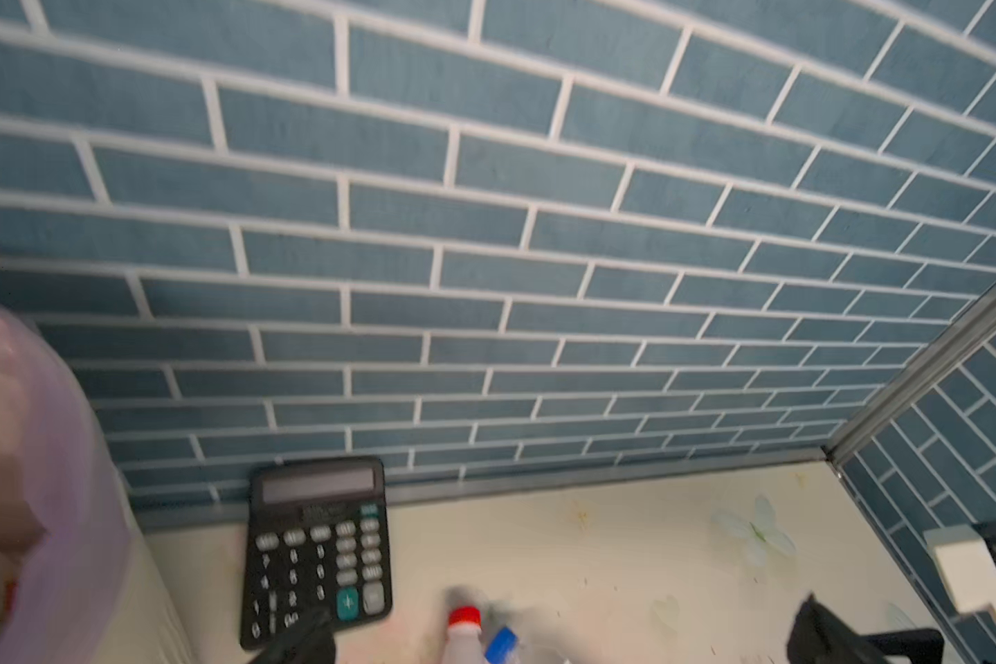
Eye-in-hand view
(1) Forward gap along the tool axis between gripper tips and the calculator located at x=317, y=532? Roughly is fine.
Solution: About 0.27 m, forward only.
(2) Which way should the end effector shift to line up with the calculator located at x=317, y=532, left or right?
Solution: The calculator located at x=317, y=532? left.
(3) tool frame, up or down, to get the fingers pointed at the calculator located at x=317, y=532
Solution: Go down.
